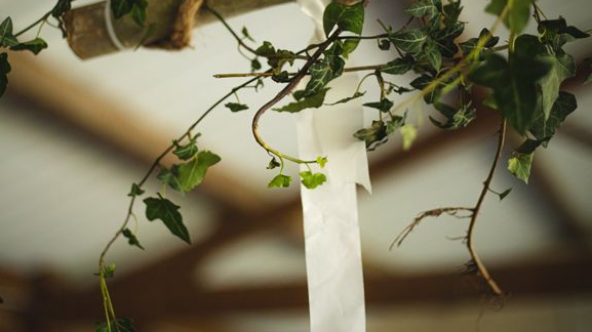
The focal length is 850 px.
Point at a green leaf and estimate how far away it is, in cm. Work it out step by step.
Pixel: (555, 79)
Edges: (543, 113), (565, 53)
Size in the image = √((565 − 543)² + (113 − 53)²) = 64 px
Physical size ≈ 6.0 cm
Distance = focal length × physical size ÷ size in the image = 850 × 6.0 ÷ 64 = 79.7 cm
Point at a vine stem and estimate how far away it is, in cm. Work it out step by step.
Pixel: (476, 214)
Edges: (492, 292), (503, 118)
Size in the image = √((503 − 492)² + (292 − 118)²) = 174 px
Physical size ≈ 16.7 cm
Distance = focal length × physical size ÷ size in the image = 850 × 16.7 ÷ 174 = 81.6 cm
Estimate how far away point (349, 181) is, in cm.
89.9
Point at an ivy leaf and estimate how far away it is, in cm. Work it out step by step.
Pixel: (515, 81)
Edges: (512, 126), (519, 36)
Size in the image = √((519 − 512)² + (126 − 36)²) = 90 px
Physical size ≈ 7.2 cm
Distance = focal length × physical size ÷ size in the image = 850 × 7.2 ÷ 90 = 68.0 cm
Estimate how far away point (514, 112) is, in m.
0.670
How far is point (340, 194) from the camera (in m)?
0.904
